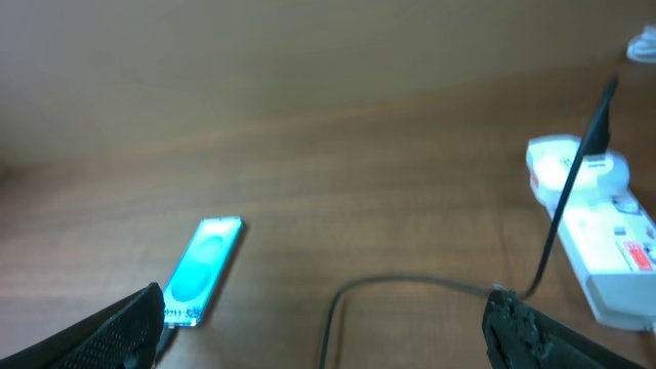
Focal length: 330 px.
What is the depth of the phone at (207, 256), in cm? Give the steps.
Real size ≈ 14.8 cm
Edges: (172, 325), (228, 217)
Size in the image = √((228 − 172)² + (325 − 217)²) = 122 px
Depth = focal length × real size / size in the image = 330 × 14.8 / 122 = 40.0 cm
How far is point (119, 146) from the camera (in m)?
0.77
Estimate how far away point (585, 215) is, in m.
0.29
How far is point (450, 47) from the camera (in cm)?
52.4
